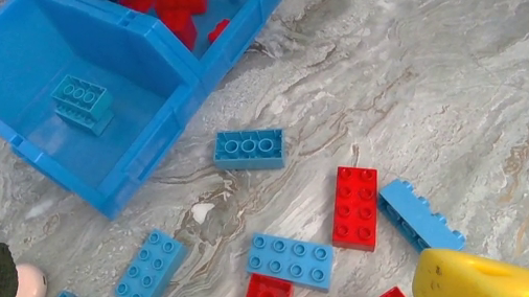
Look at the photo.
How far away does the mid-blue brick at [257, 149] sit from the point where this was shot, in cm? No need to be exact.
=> 38
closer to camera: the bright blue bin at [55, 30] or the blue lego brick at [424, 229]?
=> blue lego brick
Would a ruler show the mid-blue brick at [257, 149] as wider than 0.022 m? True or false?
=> true
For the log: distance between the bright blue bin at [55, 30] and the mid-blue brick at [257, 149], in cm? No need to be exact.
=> 29
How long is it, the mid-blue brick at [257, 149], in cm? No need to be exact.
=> 6
